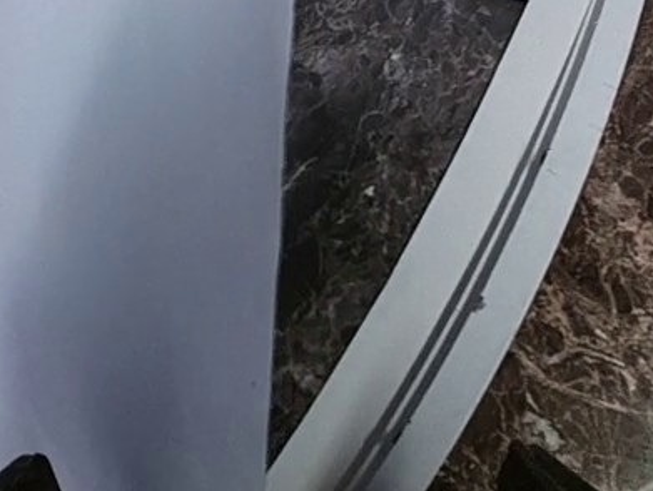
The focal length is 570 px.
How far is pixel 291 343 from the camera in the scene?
0.20 metres

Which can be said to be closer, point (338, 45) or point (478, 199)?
point (478, 199)

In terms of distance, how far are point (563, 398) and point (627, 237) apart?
0.188 ft

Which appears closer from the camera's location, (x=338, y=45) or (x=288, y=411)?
(x=288, y=411)

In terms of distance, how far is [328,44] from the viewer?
0.23m

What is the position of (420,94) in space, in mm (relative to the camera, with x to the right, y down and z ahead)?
(37, -58, 215)

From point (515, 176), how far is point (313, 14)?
11.7 cm

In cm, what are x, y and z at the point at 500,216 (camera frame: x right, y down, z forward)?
(5.9, -0.9, 19.0)

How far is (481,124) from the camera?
0.20m

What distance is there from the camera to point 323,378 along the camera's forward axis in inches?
7.43

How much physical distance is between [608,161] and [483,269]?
0.06 m

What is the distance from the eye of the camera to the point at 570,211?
170 millimetres

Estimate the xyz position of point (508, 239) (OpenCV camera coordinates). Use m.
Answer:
(0.060, -0.001, 0.183)

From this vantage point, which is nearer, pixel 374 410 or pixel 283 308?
pixel 374 410

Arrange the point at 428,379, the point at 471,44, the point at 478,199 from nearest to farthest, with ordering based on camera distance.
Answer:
the point at 428,379 < the point at 478,199 < the point at 471,44

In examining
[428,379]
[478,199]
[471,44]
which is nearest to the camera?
[428,379]

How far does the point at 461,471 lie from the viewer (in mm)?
168

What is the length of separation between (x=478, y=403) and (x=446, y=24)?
0.495 feet

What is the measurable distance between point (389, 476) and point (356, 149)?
0.12m

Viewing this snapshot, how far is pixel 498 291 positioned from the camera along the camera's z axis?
0.548 ft

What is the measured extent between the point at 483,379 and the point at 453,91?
111 mm

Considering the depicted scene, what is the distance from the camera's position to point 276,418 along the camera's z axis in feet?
0.61

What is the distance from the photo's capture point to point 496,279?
0.17 m
